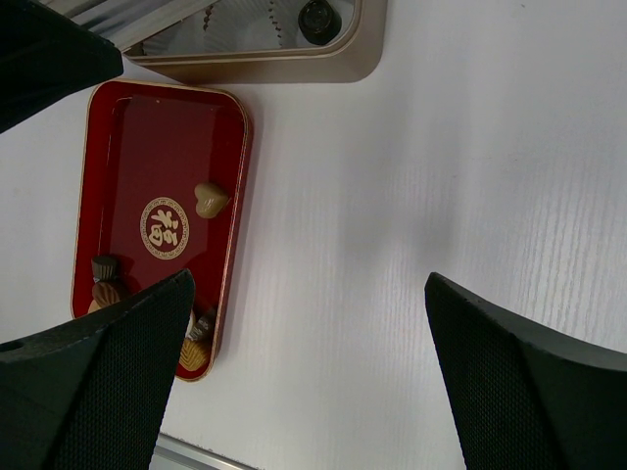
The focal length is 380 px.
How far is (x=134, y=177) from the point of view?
0.348 meters

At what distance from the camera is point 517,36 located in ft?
0.759

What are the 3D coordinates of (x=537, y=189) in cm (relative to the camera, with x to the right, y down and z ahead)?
(13.7, -2.8, 23.4)

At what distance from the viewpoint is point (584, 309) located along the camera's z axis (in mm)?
230

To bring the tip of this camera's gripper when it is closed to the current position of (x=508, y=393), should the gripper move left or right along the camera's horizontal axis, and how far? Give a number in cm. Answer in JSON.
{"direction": "right", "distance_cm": 4.7}

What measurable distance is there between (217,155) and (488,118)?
0.668ft

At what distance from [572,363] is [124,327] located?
98 millimetres

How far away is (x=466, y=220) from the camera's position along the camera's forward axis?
0.820 feet

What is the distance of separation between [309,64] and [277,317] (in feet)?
0.617

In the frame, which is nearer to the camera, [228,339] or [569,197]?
[569,197]

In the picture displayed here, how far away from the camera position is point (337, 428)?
29.6cm

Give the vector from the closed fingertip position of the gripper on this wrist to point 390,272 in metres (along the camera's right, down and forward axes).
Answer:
(0.056, 0.009, 0.122)

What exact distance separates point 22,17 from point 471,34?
0.766 feet

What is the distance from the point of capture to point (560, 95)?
0.740ft

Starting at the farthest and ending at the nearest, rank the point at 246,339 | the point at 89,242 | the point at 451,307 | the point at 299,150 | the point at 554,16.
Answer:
the point at 89,242 → the point at 246,339 → the point at 299,150 → the point at 554,16 → the point at 451,307

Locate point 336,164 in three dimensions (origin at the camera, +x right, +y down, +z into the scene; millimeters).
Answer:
(16, -51, 279)

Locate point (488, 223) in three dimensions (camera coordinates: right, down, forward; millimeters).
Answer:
(111, -7, 246)

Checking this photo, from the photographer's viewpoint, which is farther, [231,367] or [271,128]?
[231,367]

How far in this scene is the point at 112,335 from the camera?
0.090 m

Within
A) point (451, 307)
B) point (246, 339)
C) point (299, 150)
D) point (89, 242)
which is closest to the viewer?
point (451, 307)

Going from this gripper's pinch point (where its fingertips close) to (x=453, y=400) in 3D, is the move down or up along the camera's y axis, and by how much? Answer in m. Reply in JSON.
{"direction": "down", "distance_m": 0.035}

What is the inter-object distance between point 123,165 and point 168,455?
277mm

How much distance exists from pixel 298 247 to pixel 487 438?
211mm

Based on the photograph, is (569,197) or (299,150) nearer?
(569,197)

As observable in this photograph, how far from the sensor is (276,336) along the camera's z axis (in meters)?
0.309

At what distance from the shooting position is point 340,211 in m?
0.281

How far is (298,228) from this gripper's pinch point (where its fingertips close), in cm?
14.7
